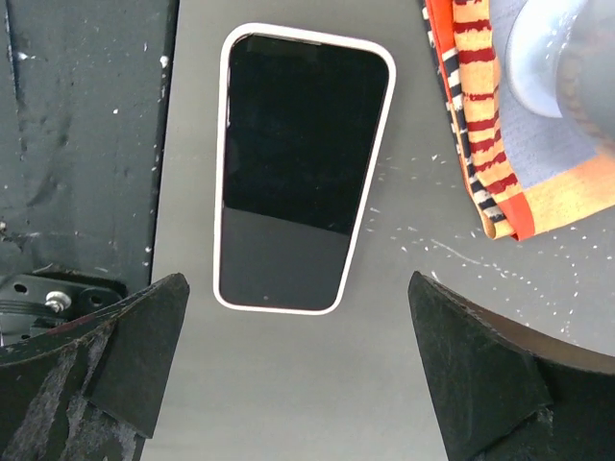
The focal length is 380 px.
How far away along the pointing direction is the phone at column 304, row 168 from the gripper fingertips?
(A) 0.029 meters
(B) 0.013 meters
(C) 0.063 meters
C
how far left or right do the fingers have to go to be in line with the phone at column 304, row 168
0.002 meters right.
